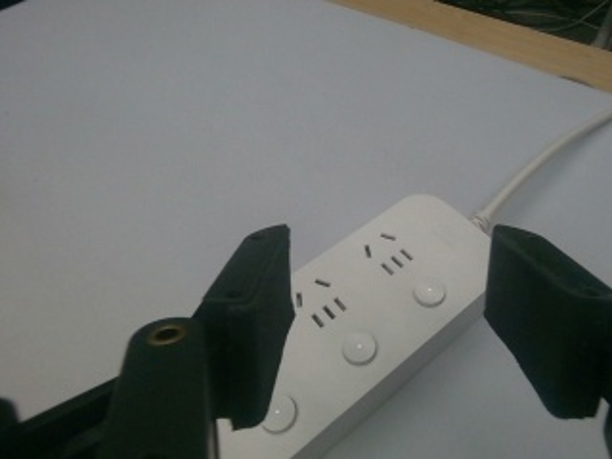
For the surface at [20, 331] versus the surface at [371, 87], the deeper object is the surface at [371, 87].
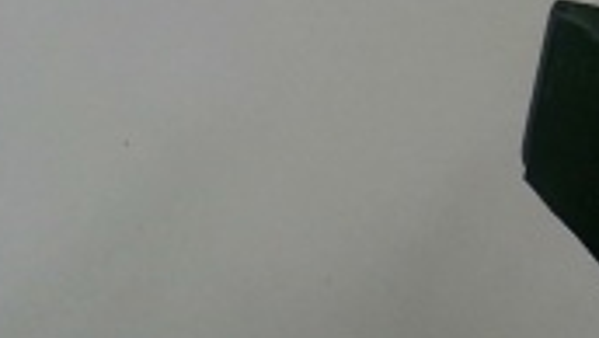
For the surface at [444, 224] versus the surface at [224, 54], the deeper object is the surface at [224, 54].
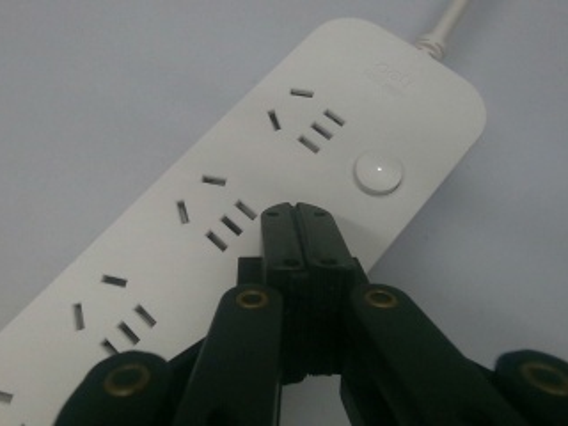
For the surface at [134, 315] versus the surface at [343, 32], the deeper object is the surface at [343, 32].
